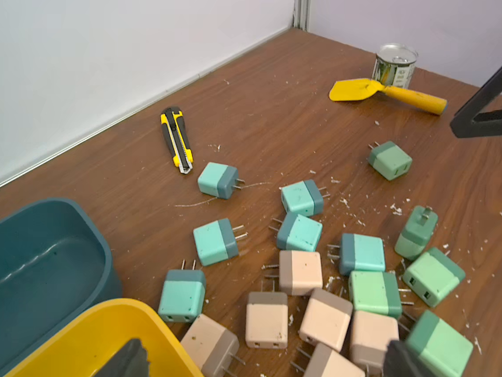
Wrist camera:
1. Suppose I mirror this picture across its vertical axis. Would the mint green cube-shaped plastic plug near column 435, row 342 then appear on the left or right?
Left
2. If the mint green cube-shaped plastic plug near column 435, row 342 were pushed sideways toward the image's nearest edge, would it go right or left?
Right
